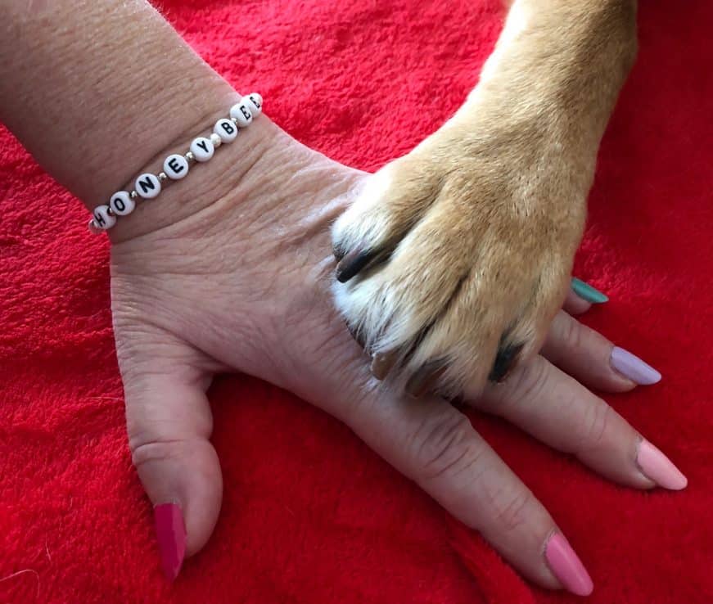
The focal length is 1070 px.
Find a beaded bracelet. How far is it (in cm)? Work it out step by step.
Pixel: (178, 164)
Edge pixels: (89, 228), (261, 101)
Size in the image = √((261 − 89)² + (228 − 101)²) = 214 px
Real size ≈ 6.0 cm
Distance from the camera = focal length × real size / size in the image = 1070 × 6.0 / 214 = 30.0 cm
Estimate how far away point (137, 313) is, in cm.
29.7
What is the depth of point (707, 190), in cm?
35.0
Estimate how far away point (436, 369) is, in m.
0.263
